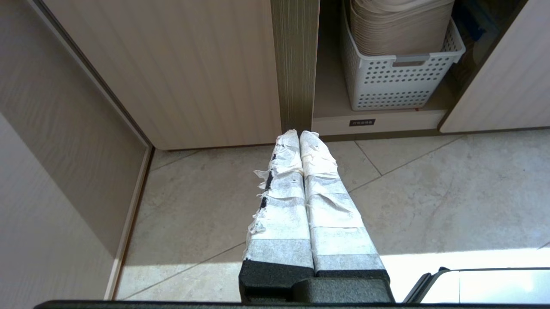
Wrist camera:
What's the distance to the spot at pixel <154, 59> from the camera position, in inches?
23.1 in.

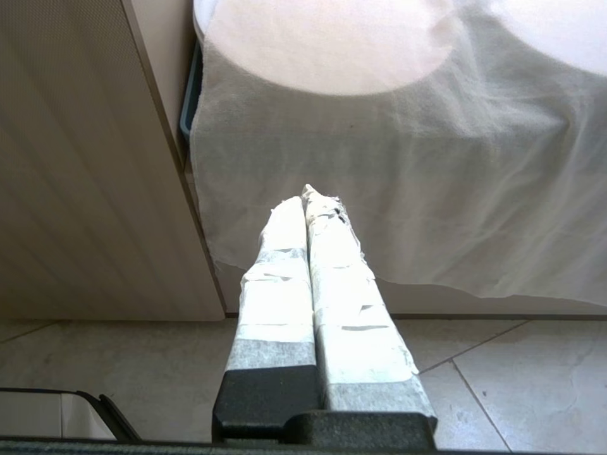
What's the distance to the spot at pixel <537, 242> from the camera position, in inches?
17.9 in.

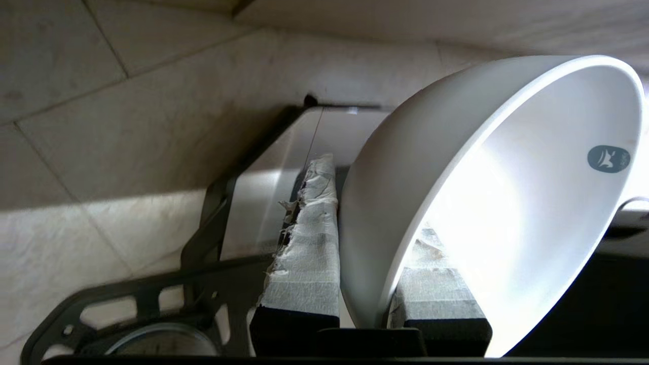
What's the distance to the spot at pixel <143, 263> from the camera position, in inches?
25.5 in.

